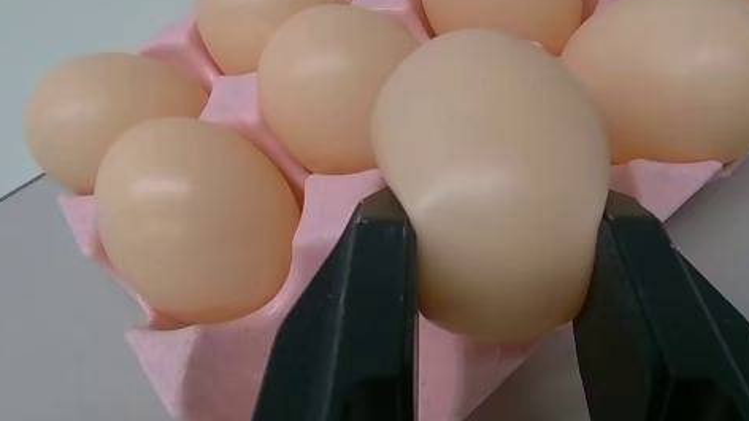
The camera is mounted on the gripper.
Query: Suppose the robot wants the smooth orange-tan egg near (197, 213) to leave its view as fast as possible. Should it rotate the camera left or right?
Result: Right
Query: If I add a logo on one half, which half keeps it off the egg carton near (203, 369), right or left?
Result: Right
Query: If the two vertical halves of the frame changed places, would the egg carton near (203, 369) be found to the left of the centre line?
Result: No
